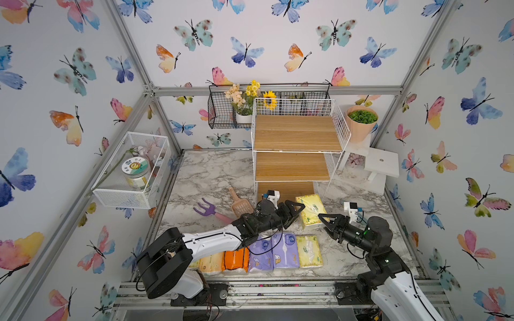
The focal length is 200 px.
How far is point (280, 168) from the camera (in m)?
0.82
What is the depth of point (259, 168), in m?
0.84
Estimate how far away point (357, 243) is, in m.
0.65
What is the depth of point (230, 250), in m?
0.58
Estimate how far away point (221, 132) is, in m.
1.19
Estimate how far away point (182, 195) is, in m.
1.04
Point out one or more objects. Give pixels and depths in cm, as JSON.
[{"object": "aluminium base rail", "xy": [272, 293], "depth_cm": 76.2}, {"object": "pink pot green plant", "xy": [360, 122], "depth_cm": 85.1}, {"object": "white small stand", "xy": [380, 164], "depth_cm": 95.4}]
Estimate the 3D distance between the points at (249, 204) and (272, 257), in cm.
27.6
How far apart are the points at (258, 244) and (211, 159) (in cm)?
59.2
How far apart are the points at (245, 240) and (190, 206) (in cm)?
50.4
